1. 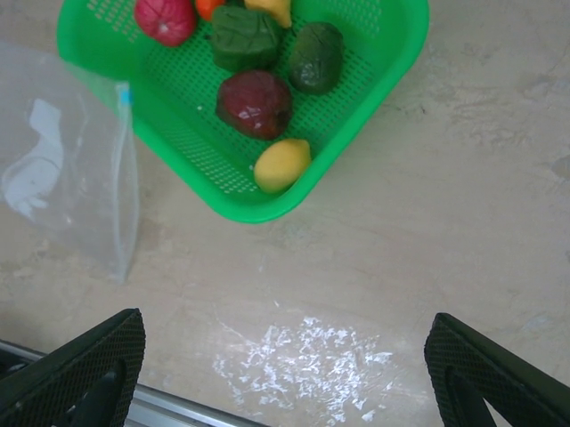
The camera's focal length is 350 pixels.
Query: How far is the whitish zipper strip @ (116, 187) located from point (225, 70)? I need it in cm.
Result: 22
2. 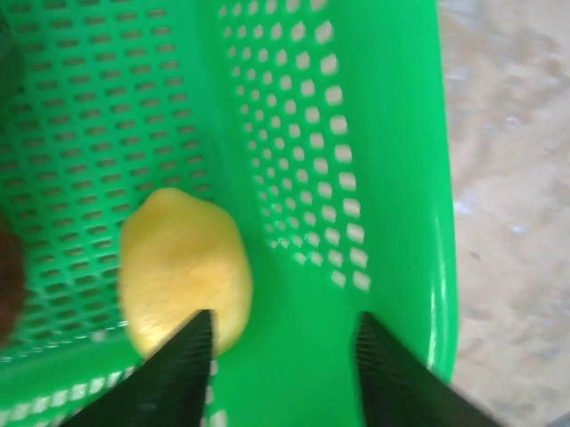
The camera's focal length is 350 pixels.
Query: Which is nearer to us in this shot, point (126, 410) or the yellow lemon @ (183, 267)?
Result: point (126, 410)
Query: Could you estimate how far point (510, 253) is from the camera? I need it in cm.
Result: 22
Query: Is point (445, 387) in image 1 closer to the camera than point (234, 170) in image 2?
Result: yes
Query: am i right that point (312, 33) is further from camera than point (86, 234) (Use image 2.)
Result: no
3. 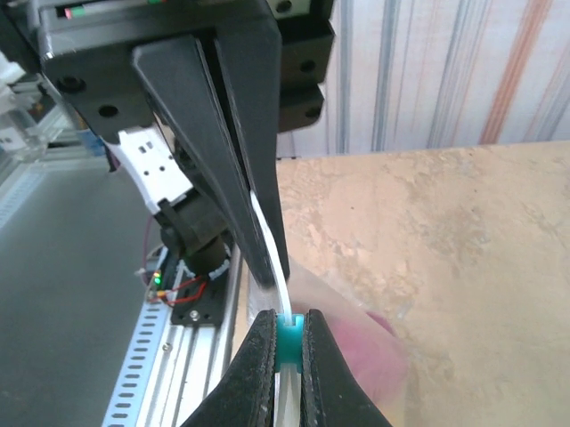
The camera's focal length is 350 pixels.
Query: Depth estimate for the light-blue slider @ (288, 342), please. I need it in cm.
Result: 9
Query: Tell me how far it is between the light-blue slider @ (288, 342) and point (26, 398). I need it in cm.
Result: 49
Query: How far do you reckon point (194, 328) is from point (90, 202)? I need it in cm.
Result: 37
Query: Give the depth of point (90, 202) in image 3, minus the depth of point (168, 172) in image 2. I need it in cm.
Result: 51
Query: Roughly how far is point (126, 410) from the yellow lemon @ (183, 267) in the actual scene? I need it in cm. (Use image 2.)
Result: 7
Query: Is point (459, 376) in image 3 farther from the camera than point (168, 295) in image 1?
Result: no
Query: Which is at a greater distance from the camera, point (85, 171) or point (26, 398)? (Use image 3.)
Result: point (85, 171)
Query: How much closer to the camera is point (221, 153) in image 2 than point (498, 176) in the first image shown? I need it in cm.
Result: 18
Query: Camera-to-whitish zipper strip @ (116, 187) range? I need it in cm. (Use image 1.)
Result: 49
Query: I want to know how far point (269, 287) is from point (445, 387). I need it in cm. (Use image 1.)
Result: 33
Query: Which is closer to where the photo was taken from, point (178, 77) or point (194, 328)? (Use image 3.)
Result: point (178, 77)
